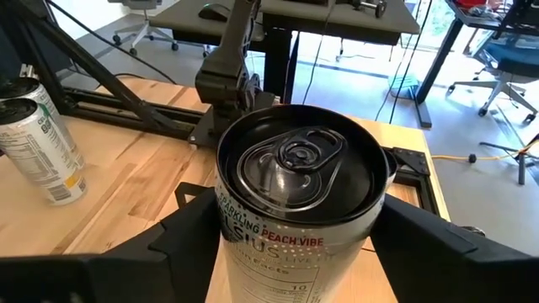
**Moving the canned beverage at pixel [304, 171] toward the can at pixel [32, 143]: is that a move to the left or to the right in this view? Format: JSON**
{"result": "left"}

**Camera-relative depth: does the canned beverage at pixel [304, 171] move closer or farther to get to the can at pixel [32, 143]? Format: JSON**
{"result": "farther"}

